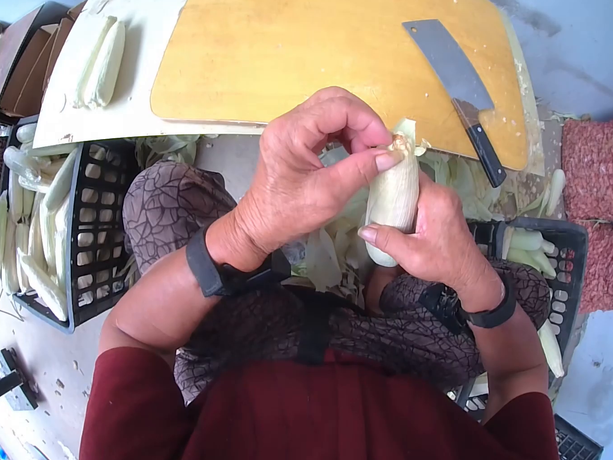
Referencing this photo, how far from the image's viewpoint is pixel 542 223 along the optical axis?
39.4cm

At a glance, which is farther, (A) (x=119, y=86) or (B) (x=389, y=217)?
(A) (x=119, y=86)

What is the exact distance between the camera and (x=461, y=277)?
210 mm

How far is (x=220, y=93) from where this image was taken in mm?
308

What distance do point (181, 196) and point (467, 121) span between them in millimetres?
375

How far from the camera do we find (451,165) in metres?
0.604

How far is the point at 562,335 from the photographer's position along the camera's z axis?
418 millimetres

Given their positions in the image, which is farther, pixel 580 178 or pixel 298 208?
pixel 580 178

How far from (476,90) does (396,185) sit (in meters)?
0.306

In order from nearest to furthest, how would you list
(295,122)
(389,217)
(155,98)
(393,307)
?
(295,122) → (389,217) → (155,98) → (393,307)

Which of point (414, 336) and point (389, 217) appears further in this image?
point (414, 336)

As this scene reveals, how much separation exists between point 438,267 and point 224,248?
0.166 meters

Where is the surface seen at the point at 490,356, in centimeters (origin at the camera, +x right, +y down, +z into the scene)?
(20.9, 15.0, 24.2)

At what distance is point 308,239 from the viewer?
1.971 ft

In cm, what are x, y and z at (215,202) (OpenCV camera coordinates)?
(-9.2, -2.7, 26.7)

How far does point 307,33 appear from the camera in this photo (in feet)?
1.026

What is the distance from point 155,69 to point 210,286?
345 mm

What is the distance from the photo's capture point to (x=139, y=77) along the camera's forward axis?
1.031ft

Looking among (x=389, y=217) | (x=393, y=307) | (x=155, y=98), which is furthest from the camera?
(x=393, y=307)

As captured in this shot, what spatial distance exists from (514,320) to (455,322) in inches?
2.66

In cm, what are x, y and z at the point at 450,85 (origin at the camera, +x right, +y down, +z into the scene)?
(21.2, -21.1, 32.7)

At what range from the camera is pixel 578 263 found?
16.25 inches

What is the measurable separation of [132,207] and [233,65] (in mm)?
223
